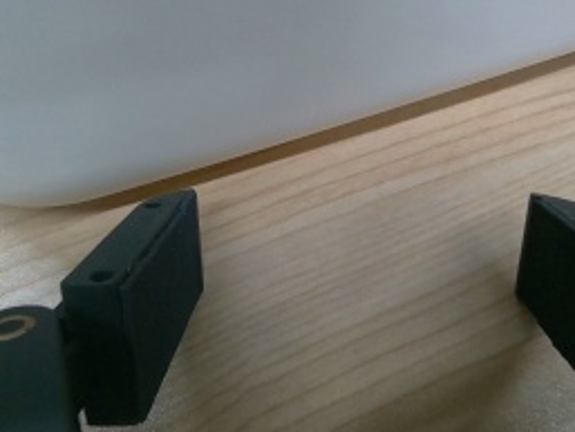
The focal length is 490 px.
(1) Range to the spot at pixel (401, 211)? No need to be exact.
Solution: 113 mm.
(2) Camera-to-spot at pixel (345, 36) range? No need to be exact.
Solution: Maybe 91 mm.
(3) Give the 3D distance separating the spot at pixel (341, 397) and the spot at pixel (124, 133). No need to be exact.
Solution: Around 67 mm, point to point.
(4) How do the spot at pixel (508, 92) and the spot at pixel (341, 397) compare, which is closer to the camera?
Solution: The spot at pixel (341, 397) is in front.
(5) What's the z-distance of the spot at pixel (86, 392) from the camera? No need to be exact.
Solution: Looks like 69 mm.
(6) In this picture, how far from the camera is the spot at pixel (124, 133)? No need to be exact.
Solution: Its depth is about 96 mm.
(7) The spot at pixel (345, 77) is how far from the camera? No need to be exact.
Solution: Close to 100 mm.
